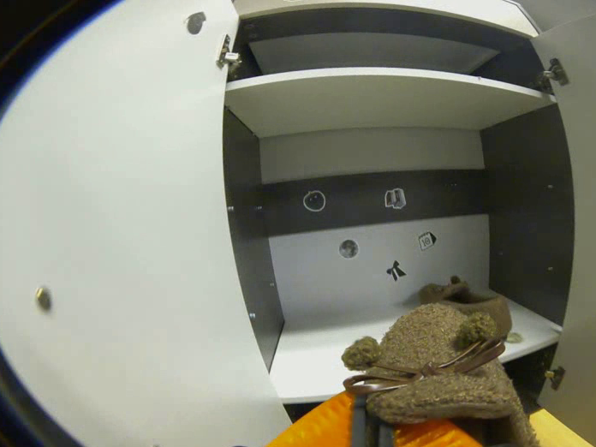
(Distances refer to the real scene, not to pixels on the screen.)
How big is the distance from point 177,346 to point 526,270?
56.8cm

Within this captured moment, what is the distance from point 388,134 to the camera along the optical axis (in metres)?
0.534

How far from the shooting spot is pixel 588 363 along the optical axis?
17.2 centimetres

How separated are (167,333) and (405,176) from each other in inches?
20.95

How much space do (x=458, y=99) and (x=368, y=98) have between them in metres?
0.147

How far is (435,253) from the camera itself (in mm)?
544

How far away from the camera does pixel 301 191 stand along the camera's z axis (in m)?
0.574

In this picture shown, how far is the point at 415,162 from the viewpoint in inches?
20.94

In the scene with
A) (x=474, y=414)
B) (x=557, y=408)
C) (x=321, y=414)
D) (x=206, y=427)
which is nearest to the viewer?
(x=474, y=414)

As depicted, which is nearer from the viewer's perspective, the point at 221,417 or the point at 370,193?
the point at 221,417

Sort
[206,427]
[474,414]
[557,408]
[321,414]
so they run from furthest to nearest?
[557,408] → [206,427] → [321,414] → [474,414]

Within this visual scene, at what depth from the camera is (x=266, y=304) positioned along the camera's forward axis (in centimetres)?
46.0

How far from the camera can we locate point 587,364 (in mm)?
173

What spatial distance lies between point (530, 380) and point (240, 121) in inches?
31.00

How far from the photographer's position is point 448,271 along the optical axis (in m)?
0.543

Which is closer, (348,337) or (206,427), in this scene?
(206,427)

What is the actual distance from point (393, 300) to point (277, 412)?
0.390 meters

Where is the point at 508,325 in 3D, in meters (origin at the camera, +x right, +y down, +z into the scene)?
(0.315, 0.174, 0.298)

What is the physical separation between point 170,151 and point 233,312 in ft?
0.604

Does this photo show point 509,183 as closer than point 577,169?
No

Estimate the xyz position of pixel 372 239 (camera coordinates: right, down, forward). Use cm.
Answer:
(15.6, 3.7, 56.2)

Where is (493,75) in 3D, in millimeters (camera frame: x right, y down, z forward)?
(376, -391, 398)

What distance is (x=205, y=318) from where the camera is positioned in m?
0.207
